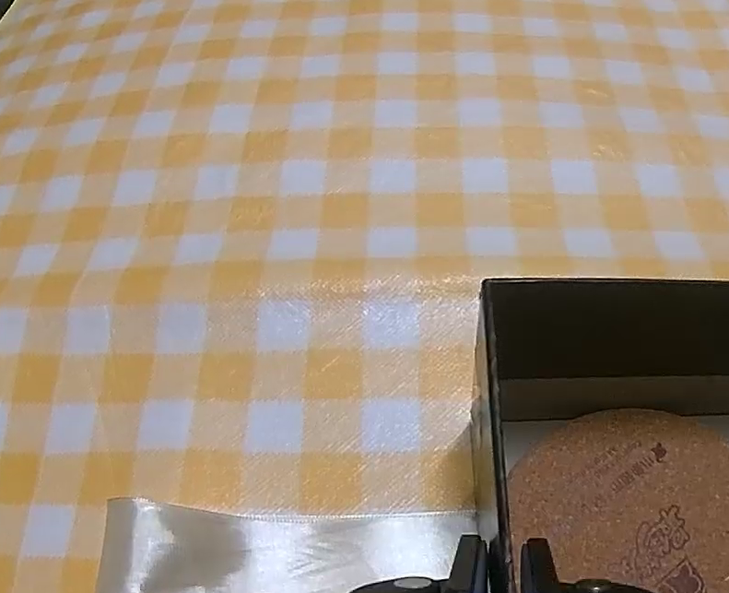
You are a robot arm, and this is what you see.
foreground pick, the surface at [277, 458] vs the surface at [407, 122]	the surface at [277, 458]
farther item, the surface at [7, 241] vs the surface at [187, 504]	the surface at [7, 241]
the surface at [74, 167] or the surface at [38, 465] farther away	the surface at [74, 167]
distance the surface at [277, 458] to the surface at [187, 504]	3.4 centimeters
